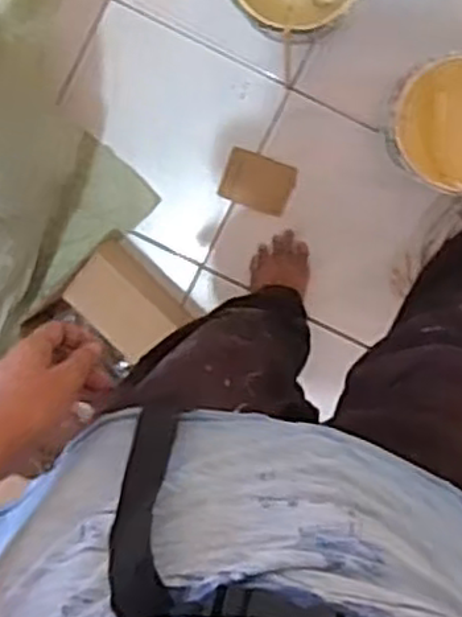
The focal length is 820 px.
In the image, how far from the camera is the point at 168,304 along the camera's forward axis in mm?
1327

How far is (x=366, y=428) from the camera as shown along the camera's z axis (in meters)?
0.83

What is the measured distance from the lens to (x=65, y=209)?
1323 millimetres

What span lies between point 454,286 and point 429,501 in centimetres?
64.2

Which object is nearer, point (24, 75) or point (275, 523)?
point (275, 523)

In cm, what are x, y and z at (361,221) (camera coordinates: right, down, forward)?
(20.9, -13.9, 130.1)

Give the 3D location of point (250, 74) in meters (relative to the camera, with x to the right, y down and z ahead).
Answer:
(0.028, -0.370, 1.264)

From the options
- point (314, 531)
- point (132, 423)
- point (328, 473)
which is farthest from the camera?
point (132, 423)

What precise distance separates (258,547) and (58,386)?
0.22 meters

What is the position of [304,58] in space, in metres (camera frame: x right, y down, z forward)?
(0.114, -0.393, 1.247)

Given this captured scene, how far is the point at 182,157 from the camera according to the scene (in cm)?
131.3

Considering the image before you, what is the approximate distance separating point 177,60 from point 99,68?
12.6 centimetres

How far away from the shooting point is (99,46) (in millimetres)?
1284

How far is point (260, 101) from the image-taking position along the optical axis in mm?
1274

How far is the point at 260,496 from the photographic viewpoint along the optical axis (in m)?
0.49

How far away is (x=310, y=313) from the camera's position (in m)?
1.32

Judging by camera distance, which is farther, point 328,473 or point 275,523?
point 328,473

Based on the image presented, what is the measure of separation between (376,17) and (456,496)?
835 mm

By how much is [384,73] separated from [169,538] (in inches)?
38.06

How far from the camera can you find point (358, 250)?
130.7cm

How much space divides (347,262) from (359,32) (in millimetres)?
367

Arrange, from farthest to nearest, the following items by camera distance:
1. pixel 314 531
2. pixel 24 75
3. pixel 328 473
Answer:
1. pixel 24 75
2. pixel 328 473
3. pixel 314 531

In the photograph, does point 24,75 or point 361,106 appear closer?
point 24,75
